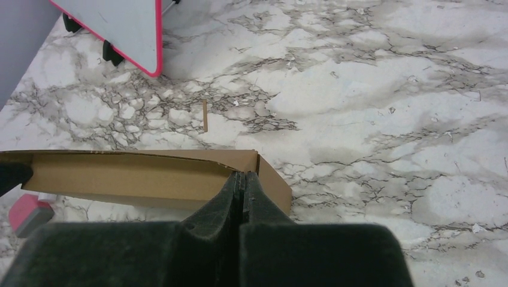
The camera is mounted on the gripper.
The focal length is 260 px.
- Is it the whiteboard at (124, 21) or the paper box at (157, 179) that is closer to the gripper's fingertips?
- the paper box
- If the robot picked up the small stick at (205, 116), which way would it have to carry it in the image to reach the paper box at (157, 179), down or up?
- down
- In the camera view, which horizontal direction from the small stick at (205, 116) is the gripper in?
- right
- Does sliding the paper box at (157, 179) across to the small stick at (205, 116) bring it closer to the camera or take it farther from the camera?
- farther
